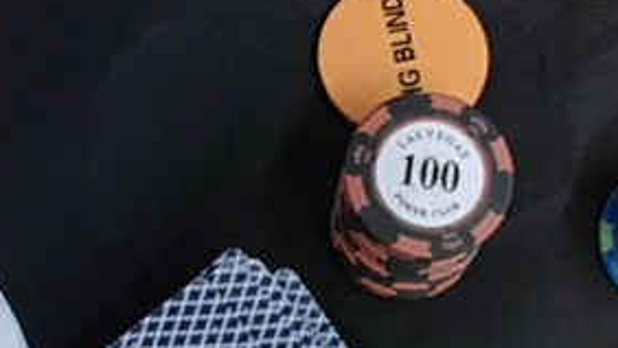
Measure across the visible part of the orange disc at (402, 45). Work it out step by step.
Real size: about 4.9 cm
Endpoints: (316, 59), (485, 32)
Size in the image = sqrt((485 - 316)^2 + (59 - 32)^2) = 171 px
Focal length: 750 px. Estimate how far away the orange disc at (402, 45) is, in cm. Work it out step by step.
Distance from the camera = focal length * real size / size in the image = 750 * 4.9 / 171 = 21.5 cm
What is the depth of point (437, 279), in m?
0.180
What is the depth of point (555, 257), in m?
0.194
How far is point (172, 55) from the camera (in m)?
0.213
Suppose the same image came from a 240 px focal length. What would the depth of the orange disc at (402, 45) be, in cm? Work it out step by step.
Distance from the camera = focal length * real size / size in the image = 240 * 4.9 / 171 = 6.9 cm
